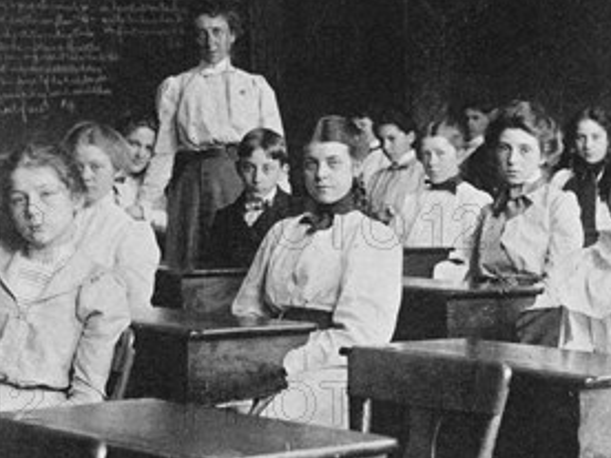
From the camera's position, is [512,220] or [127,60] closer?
[512,220]

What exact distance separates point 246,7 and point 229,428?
23.3 feet

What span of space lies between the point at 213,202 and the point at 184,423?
4.59 metres

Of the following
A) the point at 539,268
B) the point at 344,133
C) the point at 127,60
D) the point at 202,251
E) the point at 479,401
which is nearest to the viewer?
the point at 479,401

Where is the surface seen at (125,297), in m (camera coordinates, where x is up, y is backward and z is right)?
(-0.15, -3.53, -0.39)

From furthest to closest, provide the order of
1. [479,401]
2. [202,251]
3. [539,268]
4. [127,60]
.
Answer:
[127,60], [202,251], [539,268], [479,401]

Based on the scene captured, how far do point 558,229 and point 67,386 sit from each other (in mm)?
2353

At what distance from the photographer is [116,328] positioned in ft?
11.4

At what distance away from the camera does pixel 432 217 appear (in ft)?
23.6

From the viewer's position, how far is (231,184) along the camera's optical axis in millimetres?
7104

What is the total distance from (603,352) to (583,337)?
36 centimetres

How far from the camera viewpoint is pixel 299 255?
4.48m

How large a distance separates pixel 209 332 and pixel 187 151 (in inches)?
136

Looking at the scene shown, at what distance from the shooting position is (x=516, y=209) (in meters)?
5.43

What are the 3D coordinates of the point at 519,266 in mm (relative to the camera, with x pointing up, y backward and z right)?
(-128, -5411, 724)

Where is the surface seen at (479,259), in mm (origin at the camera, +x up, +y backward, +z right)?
(-107, -5472, 595)

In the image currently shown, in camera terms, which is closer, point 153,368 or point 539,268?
point 153,368

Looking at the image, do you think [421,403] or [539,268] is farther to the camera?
[539,268]

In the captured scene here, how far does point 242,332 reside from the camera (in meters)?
3.78

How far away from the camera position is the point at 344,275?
14.2ft

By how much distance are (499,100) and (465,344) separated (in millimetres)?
7068

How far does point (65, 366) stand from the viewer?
3463mm

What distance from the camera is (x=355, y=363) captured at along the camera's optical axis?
2.94 meters
